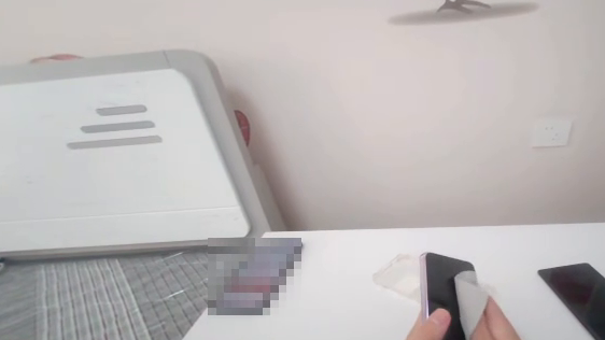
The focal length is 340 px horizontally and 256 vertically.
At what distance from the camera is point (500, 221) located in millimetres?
929

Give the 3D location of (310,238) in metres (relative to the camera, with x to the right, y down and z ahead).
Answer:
(0.016, 0.162, 0.616)

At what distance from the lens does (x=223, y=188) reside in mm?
835

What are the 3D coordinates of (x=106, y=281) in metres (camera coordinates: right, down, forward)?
(-0.435, 0.343, 0.912)

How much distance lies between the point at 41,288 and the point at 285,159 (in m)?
0.68

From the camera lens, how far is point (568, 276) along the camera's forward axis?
359 mm

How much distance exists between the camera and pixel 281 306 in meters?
0.46

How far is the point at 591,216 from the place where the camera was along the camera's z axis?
83.5 cm

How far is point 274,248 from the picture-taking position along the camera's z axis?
57.3cm

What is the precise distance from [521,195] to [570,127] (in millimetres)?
287

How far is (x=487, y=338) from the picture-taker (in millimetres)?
239

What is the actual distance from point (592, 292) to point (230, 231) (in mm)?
742

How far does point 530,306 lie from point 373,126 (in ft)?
2.15

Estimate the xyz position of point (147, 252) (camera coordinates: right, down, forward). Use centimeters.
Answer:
(-39.8, 29.6, 103.3)

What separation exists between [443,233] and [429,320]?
12.21 inches

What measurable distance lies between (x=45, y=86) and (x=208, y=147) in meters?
0.40

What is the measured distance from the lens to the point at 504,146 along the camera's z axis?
0.82 metres

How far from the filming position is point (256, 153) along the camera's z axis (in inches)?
38.37
